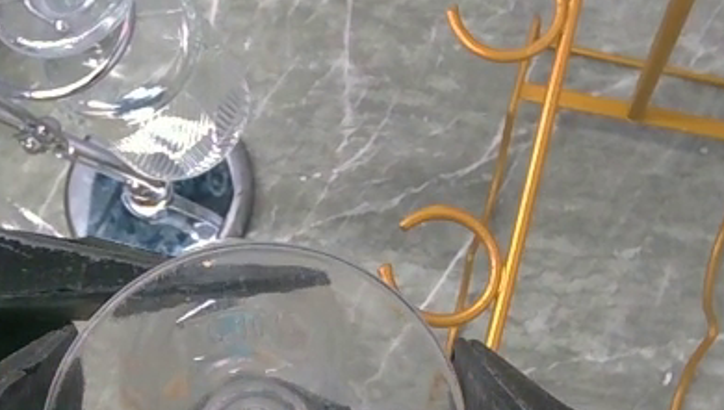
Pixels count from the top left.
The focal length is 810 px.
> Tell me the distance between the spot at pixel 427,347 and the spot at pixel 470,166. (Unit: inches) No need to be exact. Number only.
17
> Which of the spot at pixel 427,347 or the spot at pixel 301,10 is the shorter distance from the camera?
spot at pixel 427,347
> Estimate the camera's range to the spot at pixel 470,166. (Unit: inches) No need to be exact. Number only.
23
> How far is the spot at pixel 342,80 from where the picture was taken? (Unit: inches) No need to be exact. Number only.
24
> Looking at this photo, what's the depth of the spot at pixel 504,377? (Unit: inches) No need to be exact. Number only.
5
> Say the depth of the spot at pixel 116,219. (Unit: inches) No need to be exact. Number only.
23
